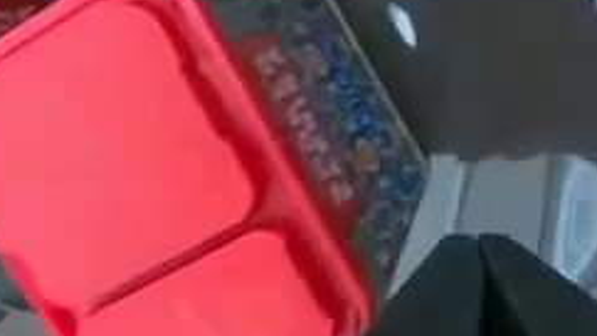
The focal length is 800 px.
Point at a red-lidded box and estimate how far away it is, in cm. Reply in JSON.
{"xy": [161, 226], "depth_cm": 11.1}
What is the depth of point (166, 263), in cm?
11.2
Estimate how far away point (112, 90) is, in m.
0.108
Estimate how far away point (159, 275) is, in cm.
11.2
